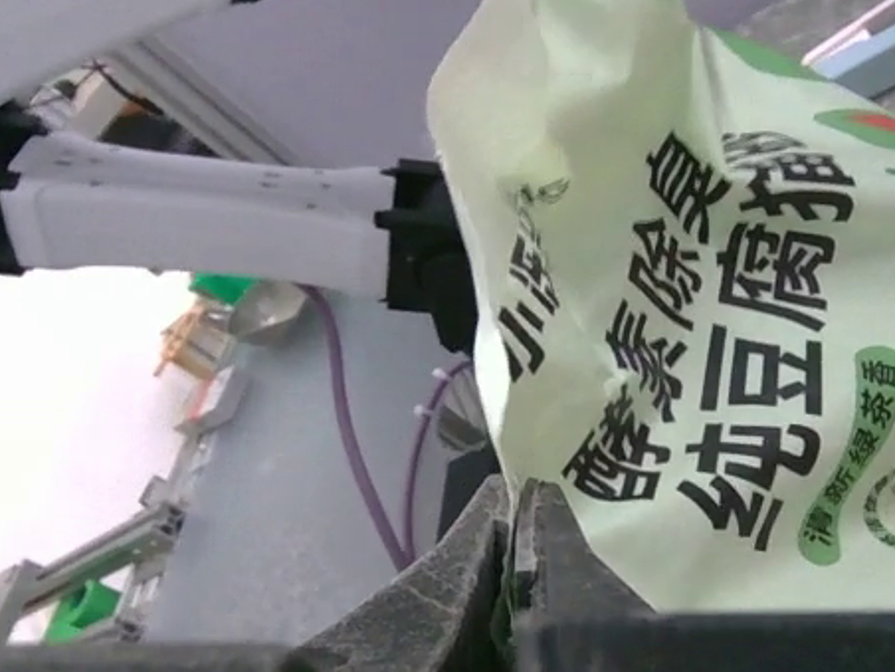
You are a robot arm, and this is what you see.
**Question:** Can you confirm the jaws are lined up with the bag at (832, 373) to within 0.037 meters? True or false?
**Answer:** False

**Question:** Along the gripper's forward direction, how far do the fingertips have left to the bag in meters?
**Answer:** 0.048 meters

